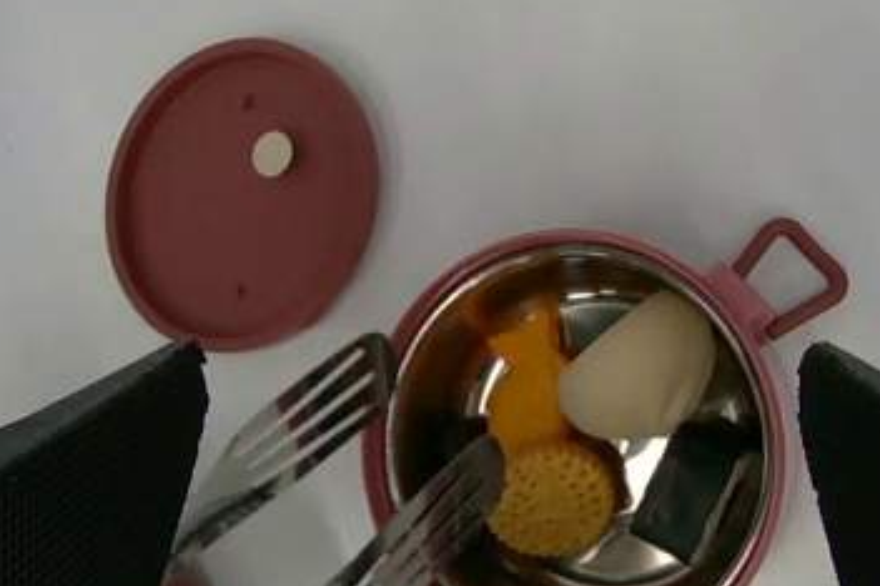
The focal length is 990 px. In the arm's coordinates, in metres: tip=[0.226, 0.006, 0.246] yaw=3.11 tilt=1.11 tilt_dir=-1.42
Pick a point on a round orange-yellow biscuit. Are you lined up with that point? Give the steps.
Round orange-yellow biscuit: at (555, 512)
Where the gripper would land if lowered straight down: (706, 395)
Offset right in the picture: about -0.058 m
Offset up in the picture: about -0.041 m
Picture right, in the arm's axes = (cos(yaw), sin(yaw)) = (cos(3.11), sin(3.11)) = (-1.000, 0.032)
Picture up, in the arm's axes = (-sin(yaw), cos(yaw)) = (-0.032, -1.000)
Move = offset right * picture right + offset up * picture up = -0.058 * (-1.000, 0.032) + (-0.041) * (-0.032, -1.000) = (0.059, 0.039) m
Target = tip + move = (0.226, 0.006) + (0.059, 0.039) = (0.285, 0.045) m
Distance to move = sqrt(0.059^2 + 0.039^2) = 0.071 m
Lined up (within 0.02 m)? 0.071 >= 0.02, so no
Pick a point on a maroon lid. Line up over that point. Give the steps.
Maroon lid: at (236, 251)
Where the gripper would land if lowered straight down: (706, 395)
Offset right in the picture: about -0.217 m
Offset up in the picture: about 0.067 m
Picture right, in the arm's axes = (cos(yaw), sin(yaw)) = (cos(3.11), sin(3.11)) = (-1.000, 0.032)
Picture up, in the arm's axes = (-sin(yaw), cos(yaw)) = (-0.032, -1.000)
Move = offset right * picture right + offset up * picture up = -0.217 * (-1.000, 0.032) + 0.067 * (-0.032, -1.000) = (0.215, -0.074) m
Target = tip + move = (0.226, 0.006) + (0.215, -0.074) = (0.441, -0.068) m
Distance to move = sqrt(0.215^2 + (-0.074)^2) = 0.227 m
Already lined up (within 0.02 m)? 0.227 >= 0.02, so no
